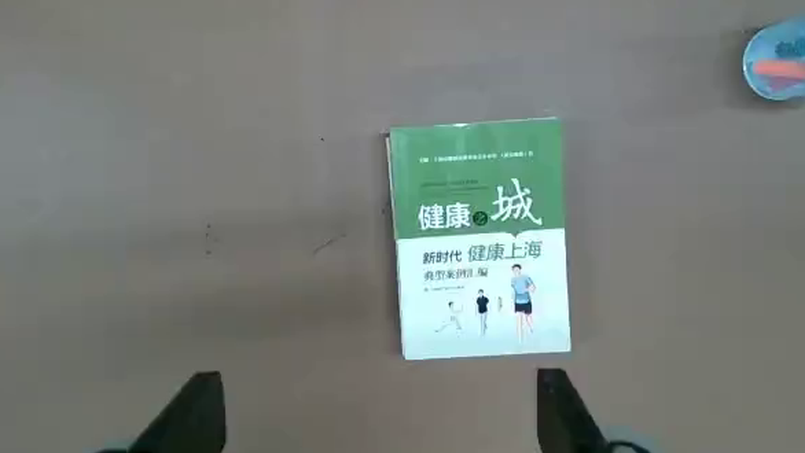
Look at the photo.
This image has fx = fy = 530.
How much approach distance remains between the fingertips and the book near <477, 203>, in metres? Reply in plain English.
Along the tool axis, the book near <477, 203> sits beyond the tool tip by 0.388 metres.
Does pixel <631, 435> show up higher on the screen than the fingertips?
No.
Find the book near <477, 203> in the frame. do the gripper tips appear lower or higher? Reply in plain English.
The gripper tips are lower in the frame.
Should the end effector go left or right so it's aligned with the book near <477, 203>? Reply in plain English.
To reach the book near <477, 203>, the hand has to go right.
